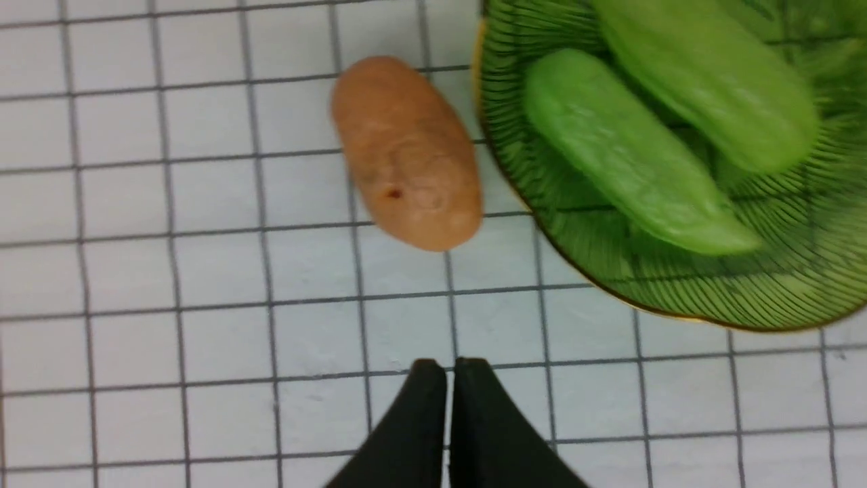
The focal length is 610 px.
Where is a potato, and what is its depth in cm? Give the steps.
Location: (408, 144)
Edge pixels: (362, 60), (455, 246)
Size in pixels = sqrt((455 - 362)^2 + (246 - 60)^2) = 208 px
Real size ≈ 9.3 cm
Depth = focal length * real size / size in pixels = 610 * 9.3 / 208 = 27.3 cm
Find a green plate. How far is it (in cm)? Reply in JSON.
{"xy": [787, 289], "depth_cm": 30.5}
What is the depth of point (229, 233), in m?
0.324
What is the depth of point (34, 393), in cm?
32.0
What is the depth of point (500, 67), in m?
0.303
